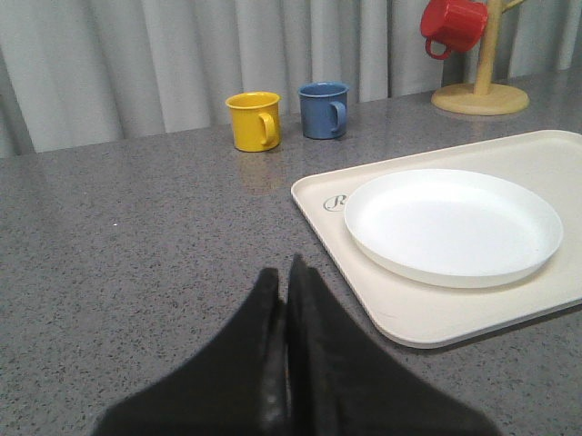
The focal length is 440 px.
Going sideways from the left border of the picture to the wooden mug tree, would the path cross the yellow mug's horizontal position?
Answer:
yes
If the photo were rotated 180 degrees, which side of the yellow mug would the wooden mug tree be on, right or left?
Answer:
left
